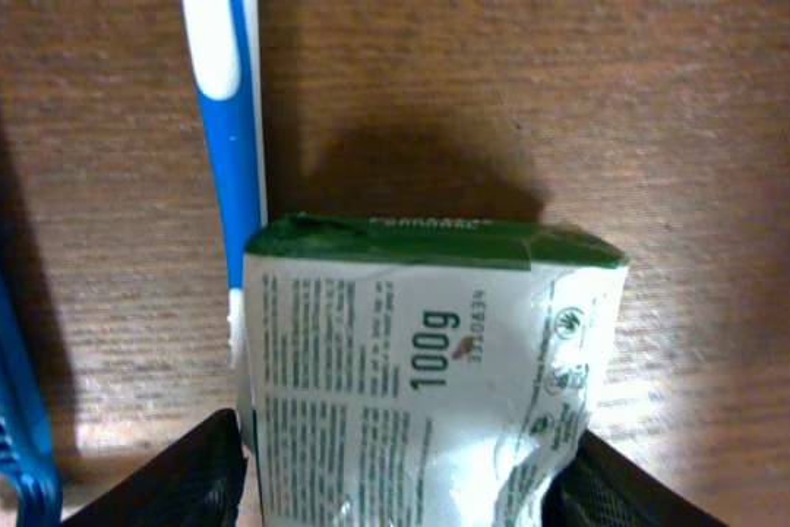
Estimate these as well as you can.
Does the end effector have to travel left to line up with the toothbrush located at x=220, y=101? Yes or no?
Yes.
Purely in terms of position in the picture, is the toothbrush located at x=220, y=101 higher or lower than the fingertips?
Higher.
